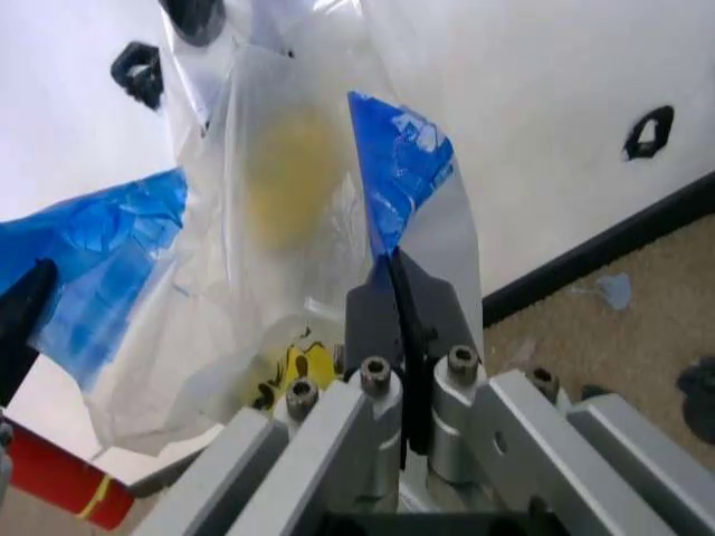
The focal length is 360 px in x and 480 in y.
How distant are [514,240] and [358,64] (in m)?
0.304

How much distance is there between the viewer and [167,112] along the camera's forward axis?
429mm

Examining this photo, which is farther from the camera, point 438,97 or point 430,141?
point 438,97

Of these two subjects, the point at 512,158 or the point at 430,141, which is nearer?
the point at 430,141

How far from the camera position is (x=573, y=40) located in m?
0.396

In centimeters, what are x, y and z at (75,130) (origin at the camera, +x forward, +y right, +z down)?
(43.6, -33.8, -12.8)

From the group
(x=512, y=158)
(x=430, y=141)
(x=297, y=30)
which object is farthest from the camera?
(x=512, y=158)

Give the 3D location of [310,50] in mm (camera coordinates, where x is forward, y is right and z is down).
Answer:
(377, -46, -171)

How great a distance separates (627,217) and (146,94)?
2.123 feet

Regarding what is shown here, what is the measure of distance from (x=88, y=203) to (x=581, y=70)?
48.4cm

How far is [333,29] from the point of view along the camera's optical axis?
1.181 ft

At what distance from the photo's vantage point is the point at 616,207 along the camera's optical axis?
50.7 centimetres

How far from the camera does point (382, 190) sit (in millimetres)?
127

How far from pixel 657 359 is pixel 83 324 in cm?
60.2

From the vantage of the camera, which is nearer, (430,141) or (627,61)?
(430,141)

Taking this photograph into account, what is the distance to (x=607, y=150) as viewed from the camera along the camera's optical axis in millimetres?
463

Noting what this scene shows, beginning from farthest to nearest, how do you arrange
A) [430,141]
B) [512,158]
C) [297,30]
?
[512,158] → [297,30] → [430,141]

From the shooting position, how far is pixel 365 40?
36.4 centimetres

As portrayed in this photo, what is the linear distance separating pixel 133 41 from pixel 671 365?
2.279 feet

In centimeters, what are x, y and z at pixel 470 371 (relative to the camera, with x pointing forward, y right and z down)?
(8.6, 2.8, 1.8)

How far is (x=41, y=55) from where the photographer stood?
1.293 feet

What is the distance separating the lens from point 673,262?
0.503 metres

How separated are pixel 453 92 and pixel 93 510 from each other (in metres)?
1.035
